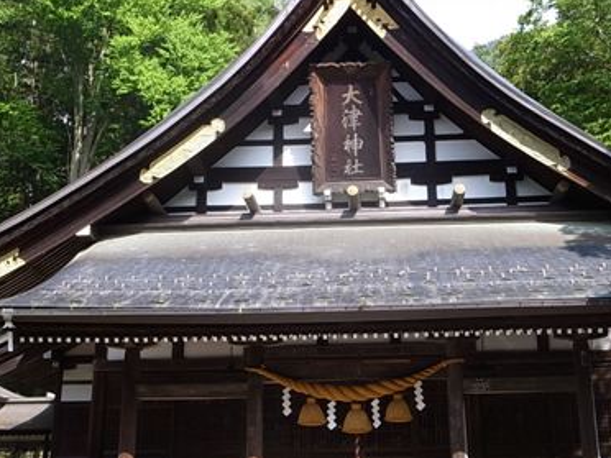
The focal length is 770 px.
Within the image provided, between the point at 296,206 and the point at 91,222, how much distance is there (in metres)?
3.18

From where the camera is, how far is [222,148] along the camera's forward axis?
12.4 meters

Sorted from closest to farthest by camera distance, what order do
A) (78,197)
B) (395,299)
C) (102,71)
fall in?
(395,299) < (78,197) < (102,71)

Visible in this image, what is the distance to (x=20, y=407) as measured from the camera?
21.1 meters

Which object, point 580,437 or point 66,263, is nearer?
point 580,437

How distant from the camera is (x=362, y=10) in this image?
40.2 ft

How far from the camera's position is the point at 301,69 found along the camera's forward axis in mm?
12456

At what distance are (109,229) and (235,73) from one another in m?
3.31

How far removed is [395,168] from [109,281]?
4649 millimetres

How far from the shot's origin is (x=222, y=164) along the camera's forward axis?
41.3 ft

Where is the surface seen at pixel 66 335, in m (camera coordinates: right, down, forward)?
(-3.09, 1.38, 10.10)

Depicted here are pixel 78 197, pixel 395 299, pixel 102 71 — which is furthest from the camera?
pixel 102 71

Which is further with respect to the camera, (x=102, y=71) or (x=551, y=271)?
(x=102, y=71)

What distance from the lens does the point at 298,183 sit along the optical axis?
12.3 meters

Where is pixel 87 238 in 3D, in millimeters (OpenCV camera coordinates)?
(-3462, 154, 12379)

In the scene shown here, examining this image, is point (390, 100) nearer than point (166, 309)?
No

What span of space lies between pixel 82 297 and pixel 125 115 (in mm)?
21815

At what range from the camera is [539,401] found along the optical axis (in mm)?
11868

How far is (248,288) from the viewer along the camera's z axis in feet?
32.7

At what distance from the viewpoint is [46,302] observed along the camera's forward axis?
32.3 feet

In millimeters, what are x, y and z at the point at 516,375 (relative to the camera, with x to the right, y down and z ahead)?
(2935, 2031, 10618)

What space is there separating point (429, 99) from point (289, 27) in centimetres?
250

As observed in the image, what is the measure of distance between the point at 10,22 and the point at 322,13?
2197 centimetres
